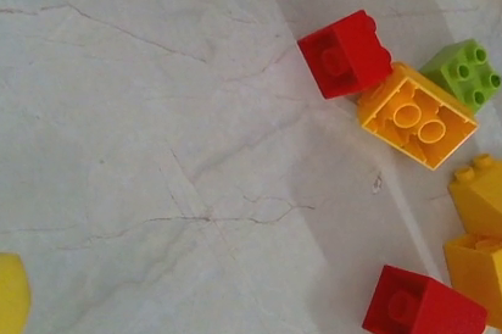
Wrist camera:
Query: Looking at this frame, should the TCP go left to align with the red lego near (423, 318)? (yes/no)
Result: No.
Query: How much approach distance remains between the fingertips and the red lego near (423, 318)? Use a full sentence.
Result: The remaining forward travel before the fingers are even with the red lego near (423, 318) is 7 cm.
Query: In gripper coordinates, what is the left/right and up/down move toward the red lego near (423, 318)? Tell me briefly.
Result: You'd move 7 cm right and 10 cm down.
